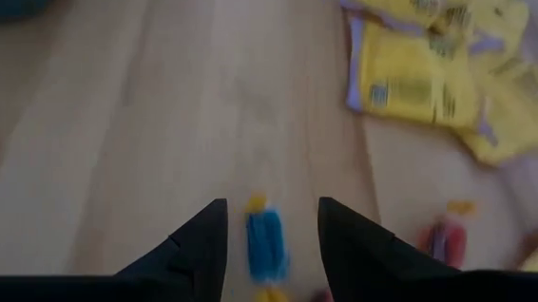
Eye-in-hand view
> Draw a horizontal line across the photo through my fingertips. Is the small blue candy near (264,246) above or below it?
The small blue candy near (264,246) appears below the fingertips in the photo.
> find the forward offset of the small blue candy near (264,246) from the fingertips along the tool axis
Something like 1 centimeter.
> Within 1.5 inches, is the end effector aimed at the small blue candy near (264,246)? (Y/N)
Y
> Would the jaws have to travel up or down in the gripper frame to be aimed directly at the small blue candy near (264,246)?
Move down.
